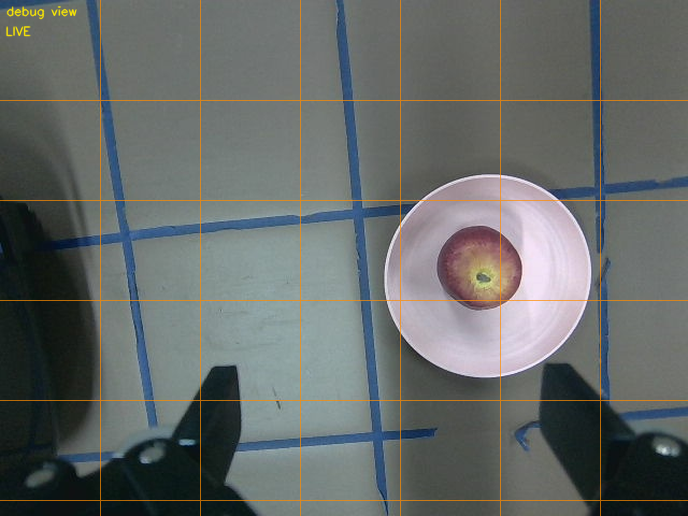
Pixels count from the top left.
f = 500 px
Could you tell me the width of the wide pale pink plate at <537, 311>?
roughly 19.8 centimeters
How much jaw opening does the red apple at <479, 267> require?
roughly 7.4 centimeters
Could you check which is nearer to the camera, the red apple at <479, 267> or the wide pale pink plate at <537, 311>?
the red apple
